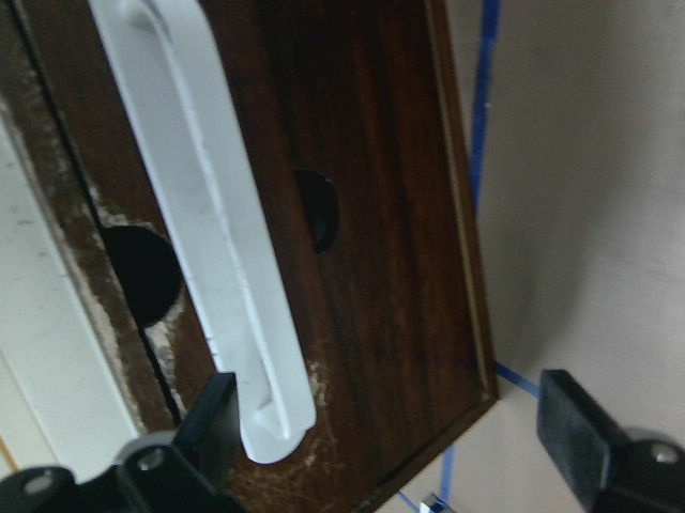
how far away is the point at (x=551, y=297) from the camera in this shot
11.1 in
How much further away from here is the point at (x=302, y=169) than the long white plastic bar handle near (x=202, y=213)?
1.8 in
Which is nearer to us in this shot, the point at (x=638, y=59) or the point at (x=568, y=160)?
The point at (x=638, y=59)
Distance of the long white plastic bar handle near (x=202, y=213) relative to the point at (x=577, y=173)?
7.0 in
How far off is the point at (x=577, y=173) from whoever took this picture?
9.5 in
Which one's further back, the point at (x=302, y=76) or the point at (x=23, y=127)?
The point at (x=302, y=76)
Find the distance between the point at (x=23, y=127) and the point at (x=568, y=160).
8.8 in
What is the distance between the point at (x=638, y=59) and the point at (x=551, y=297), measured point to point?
5.1 in
